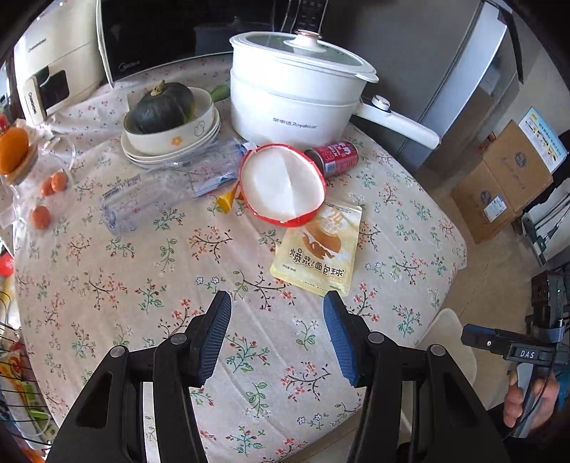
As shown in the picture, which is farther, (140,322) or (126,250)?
(126,250)

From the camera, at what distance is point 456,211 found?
2.873 feet

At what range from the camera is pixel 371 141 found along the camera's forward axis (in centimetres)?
42.5

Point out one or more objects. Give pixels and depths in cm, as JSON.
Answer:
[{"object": "red-rimmed paper bowl", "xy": [281, 183], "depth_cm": 27.0}, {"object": "ceramic bowl", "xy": [171, 135], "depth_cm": 24.5}, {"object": "bench", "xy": [142, 285], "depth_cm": 22.1}, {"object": "red can", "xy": [335, 158], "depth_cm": 30.4}, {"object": "yellow snack pouch", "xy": [316, 249], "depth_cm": 25.9}, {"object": "dark squash", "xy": [164, 106], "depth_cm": 23.2}]

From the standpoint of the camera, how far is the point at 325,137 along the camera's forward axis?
0.315 m

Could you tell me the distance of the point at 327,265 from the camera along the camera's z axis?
251 mm

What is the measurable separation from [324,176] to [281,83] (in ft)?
0.488

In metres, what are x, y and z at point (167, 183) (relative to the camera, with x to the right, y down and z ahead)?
(-0.164, -0.085, 0.286)

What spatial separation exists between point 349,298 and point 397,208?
19.7 centimetres

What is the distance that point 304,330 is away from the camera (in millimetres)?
231

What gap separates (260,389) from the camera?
0.631 feet

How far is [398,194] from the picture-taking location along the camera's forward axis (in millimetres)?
360

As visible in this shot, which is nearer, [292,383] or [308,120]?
[292,383]

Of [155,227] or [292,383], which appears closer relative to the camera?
[292,383]

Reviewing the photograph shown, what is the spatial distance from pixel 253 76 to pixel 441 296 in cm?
43.1

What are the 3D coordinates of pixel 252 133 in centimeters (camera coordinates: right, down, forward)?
(-4.2, -17.1, 31.8)

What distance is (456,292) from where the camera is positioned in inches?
26.87

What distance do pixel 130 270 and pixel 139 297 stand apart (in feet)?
0.123
